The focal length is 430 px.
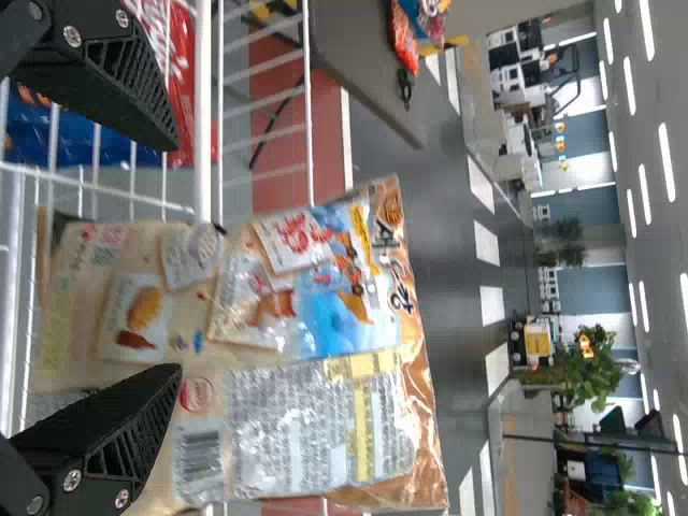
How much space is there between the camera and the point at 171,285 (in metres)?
0.192

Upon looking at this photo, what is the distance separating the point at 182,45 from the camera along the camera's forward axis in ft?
1.059

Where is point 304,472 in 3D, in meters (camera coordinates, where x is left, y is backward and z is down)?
(0.019, -0.185, 0.096)

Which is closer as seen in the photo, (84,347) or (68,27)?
(68,27)

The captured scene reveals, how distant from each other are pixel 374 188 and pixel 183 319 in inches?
4.68

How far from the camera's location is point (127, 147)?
0.302 meters

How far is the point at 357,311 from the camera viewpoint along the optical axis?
0.664ft

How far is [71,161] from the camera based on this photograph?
0.292m

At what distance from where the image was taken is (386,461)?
0.649 feet

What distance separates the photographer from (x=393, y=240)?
0.742ft

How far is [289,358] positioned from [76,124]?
228 mm

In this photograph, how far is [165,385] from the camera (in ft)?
0.434

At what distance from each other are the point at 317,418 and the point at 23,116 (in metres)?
0.268

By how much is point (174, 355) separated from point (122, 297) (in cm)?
3.8

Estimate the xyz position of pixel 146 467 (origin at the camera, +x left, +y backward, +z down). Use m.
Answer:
(0.056, -0.116, 0.059)

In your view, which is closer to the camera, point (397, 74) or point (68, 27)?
point (68, 27)

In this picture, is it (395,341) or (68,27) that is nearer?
(68,27)

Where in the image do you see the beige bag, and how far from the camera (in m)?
(312, 364), 0.192 m
